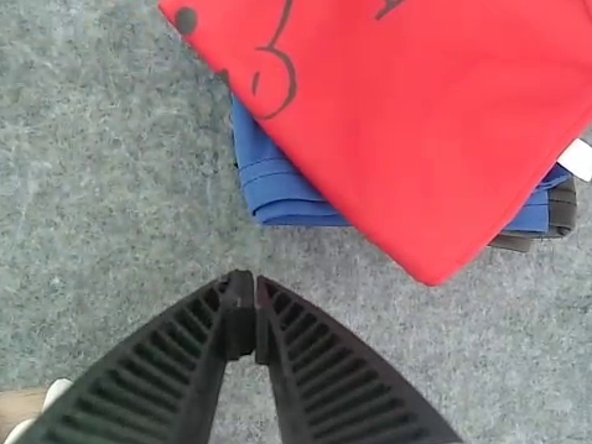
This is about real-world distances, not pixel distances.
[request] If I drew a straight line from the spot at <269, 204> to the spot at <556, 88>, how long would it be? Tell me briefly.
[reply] Around 12.8 cm.
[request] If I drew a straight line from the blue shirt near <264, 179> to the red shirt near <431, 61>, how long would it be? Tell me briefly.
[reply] Around 8.2 cm.
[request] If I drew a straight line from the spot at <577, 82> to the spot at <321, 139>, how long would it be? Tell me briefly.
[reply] Around 11.6 cm.
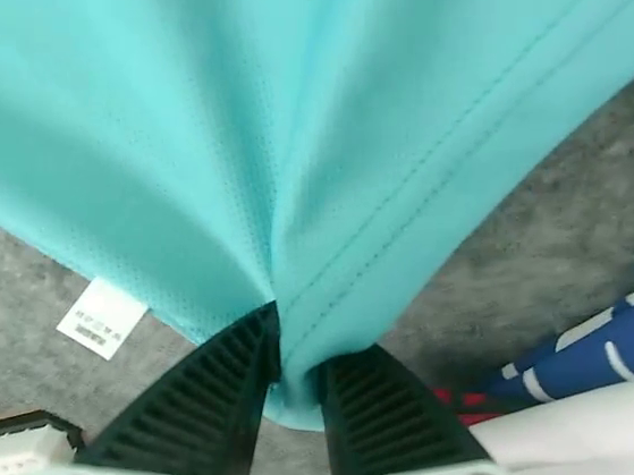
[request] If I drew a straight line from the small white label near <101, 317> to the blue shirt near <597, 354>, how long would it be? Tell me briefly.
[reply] Around 16.8 cm.
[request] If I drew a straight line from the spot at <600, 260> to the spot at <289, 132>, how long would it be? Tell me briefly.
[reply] Around 9.4 cm.
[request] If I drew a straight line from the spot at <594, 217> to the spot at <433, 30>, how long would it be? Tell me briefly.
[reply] Around 6.9 cm.
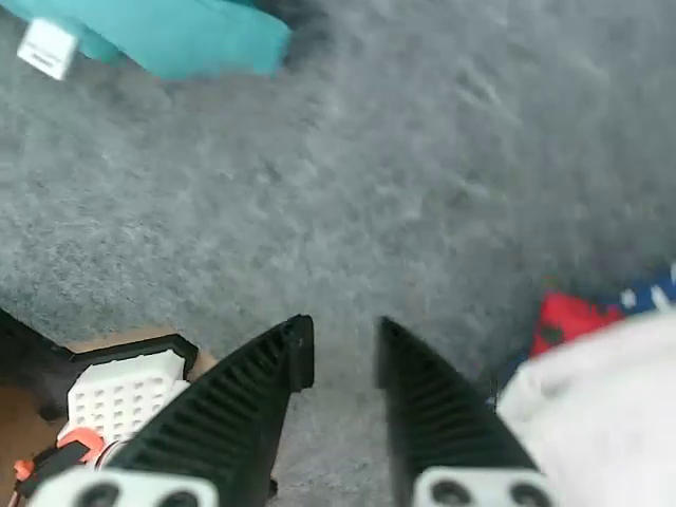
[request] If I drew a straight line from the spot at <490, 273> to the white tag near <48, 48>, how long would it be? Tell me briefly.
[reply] Around 18.1 cm.
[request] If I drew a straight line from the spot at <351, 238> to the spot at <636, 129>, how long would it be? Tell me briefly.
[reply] Around 11.5 cm.
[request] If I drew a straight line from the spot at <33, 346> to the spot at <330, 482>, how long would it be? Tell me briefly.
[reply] Around 17.7 cm.
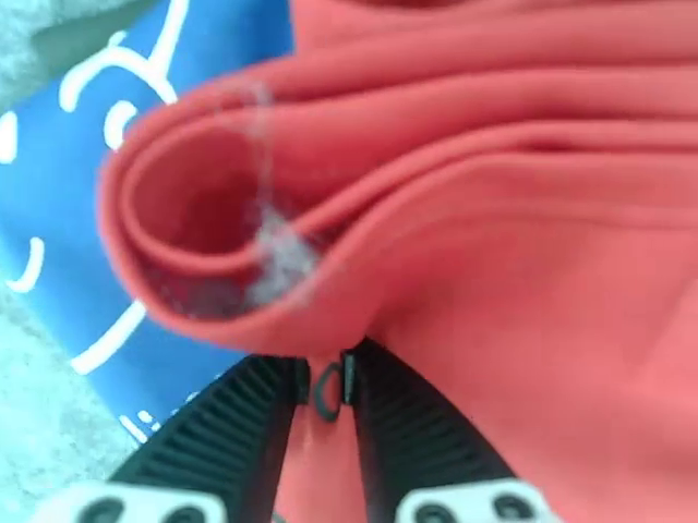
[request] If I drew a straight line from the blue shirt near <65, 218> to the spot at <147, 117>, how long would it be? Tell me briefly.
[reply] Around 3.3 cm.
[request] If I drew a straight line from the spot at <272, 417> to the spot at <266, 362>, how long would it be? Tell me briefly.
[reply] Around 1.9 cm.
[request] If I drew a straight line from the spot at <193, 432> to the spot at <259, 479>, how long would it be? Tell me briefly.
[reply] Around 1.5 cm.
